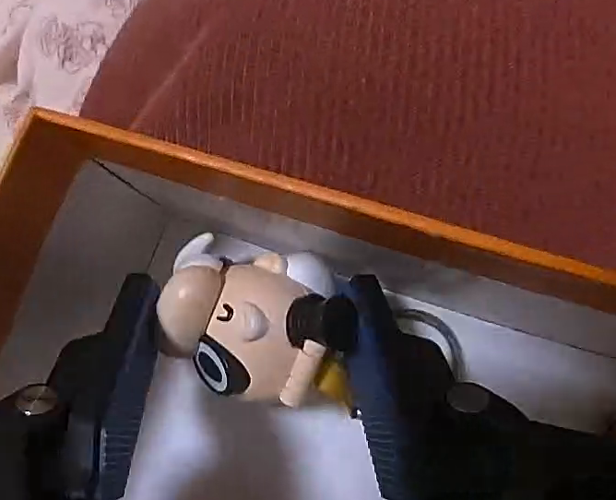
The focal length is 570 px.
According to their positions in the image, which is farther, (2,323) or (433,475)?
(2,323)

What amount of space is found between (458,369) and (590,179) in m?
0.055

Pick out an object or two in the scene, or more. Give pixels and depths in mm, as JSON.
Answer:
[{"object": "orange box", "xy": [525, 259], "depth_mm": 77}]

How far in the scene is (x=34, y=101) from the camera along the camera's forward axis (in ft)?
1.111

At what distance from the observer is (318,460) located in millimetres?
132

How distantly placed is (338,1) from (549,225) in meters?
0.082

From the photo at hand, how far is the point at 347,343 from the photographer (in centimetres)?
10.5

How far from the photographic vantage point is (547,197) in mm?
129

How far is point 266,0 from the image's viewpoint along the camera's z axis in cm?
15.3

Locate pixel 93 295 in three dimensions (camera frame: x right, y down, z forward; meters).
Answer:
(-0.048, 0.011, 0.121)

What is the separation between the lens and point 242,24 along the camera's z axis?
0.507 feet

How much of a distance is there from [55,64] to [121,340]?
302mm

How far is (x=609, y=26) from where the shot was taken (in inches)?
4.99

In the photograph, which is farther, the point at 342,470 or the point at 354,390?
the point at 342,470

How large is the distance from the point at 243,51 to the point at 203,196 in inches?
2.52

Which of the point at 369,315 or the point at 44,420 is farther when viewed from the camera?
the point at 369,315

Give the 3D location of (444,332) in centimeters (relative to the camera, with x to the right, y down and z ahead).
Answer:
(3.2, 2.0, 13.2)

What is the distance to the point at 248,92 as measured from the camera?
152 millimetres
